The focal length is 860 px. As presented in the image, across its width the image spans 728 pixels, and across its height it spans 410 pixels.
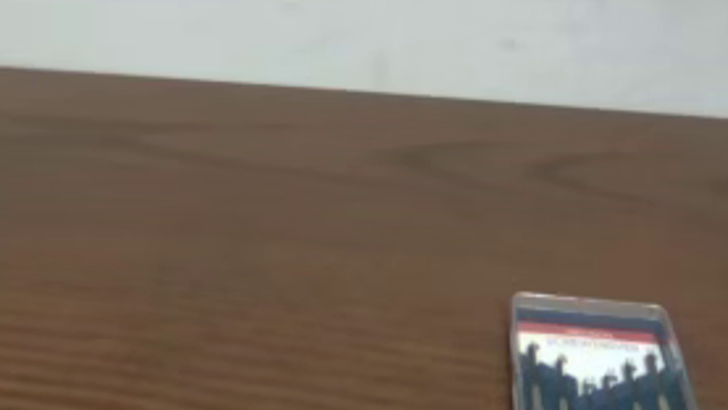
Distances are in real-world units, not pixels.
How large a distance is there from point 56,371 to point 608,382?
23.1 centimetres

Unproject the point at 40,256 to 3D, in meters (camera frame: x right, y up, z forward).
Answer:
(-0.165, -0.026, 0.433)

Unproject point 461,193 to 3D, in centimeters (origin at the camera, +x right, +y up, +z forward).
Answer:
(5.6, 0.7, 50.0)

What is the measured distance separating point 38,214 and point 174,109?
0.153 m

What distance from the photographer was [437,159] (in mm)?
536

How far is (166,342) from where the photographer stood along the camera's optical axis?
0.377 m

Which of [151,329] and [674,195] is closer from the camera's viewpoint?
[151,329]

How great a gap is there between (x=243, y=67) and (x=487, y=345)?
1.059 ft

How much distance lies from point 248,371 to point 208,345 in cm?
2.5

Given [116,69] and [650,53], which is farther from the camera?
[116,69]

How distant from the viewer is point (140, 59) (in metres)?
0.629

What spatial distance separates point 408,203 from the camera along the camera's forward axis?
49.0 cm

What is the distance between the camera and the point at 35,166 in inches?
20.40

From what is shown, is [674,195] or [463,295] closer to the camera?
[463,295]

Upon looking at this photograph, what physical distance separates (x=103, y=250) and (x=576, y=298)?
24.0 cm

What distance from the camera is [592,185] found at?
0.513 meters

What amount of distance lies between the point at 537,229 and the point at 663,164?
125 millimetres

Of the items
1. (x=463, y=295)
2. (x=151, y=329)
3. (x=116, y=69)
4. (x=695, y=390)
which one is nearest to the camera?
(x=695, y=390)

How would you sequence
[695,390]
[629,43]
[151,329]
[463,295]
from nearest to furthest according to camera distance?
[695,390], [151,329], [463,295], [629,43]

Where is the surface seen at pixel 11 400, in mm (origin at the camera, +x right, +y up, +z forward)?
(-144, -80, 343)

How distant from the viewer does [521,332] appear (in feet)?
1.247

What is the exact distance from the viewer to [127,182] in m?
0.504

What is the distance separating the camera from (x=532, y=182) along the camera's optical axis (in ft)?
1.688
